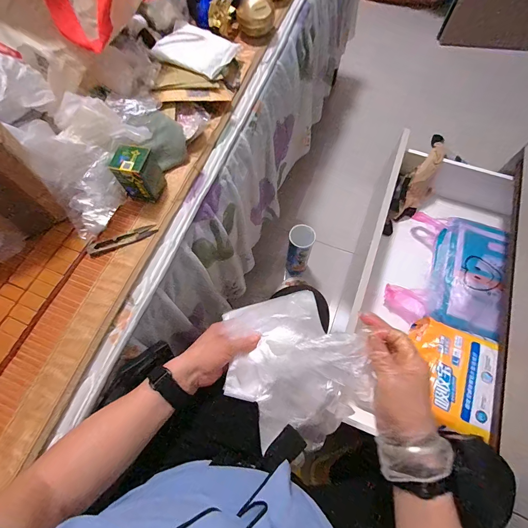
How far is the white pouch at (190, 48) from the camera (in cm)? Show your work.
Edge pixels: (162, 37), (229, 63)
Actual span ~ 13.0 cm
Span in pixels = sqrt((229 - 162)**2 + (63 - 37)**2) = 72 px
Focal length ~ 300 px
Depth = focal length * actual span / span in pixels = 300 * 13.0 / 72 = 54.2 cm
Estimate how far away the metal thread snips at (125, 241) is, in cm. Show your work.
Edge pixels: (86, 252), (158, 229)
Actual span ~ 11.2 cm
Span in pixels = sqrt((158 - 86)**2 + (252 - 229)**2) = 76 px
Depth = focal length * actual span / span in pixels = 300 * 11.2 / 76 = 44.2 cm
